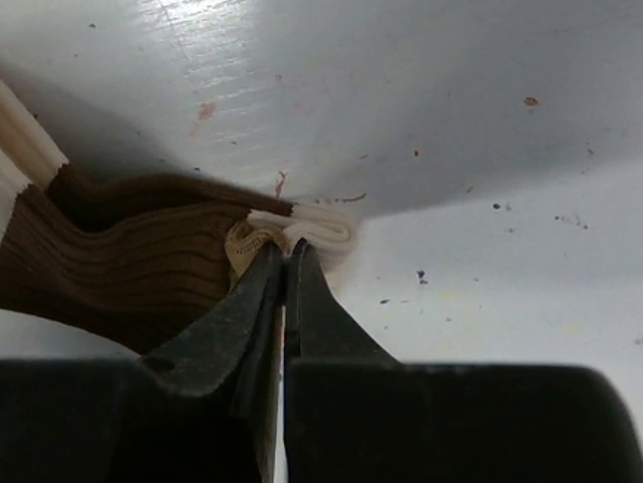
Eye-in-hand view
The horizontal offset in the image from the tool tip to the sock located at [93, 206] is 5.3 cm to the left.
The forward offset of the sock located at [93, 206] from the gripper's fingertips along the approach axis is 1.3 cm.
